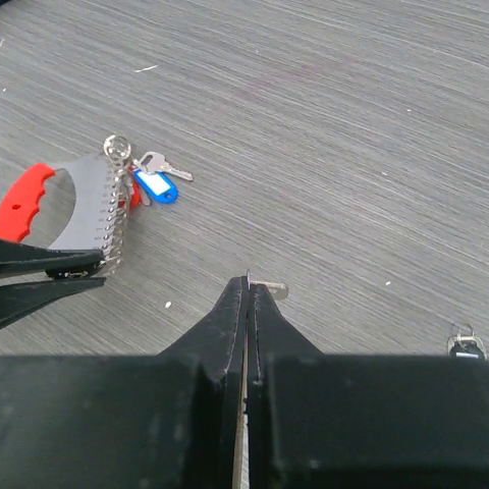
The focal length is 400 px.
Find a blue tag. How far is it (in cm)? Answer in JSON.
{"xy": [161, 188], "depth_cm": 34.3}
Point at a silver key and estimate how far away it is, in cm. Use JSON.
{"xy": [154, 162], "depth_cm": 36.2}
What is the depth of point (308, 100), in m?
0.36
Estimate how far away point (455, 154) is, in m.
0.32
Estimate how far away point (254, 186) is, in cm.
34.0
